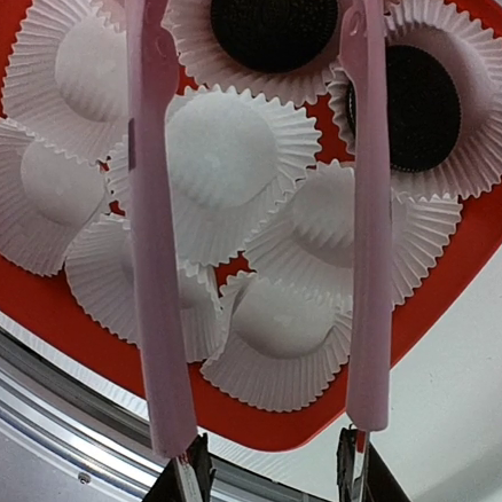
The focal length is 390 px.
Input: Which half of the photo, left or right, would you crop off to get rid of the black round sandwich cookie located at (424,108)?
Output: Right
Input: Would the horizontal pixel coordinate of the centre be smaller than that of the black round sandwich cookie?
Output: Yes
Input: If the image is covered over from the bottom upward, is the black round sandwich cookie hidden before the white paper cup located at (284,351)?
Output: No
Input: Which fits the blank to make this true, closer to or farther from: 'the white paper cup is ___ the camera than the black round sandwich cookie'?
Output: Farther from
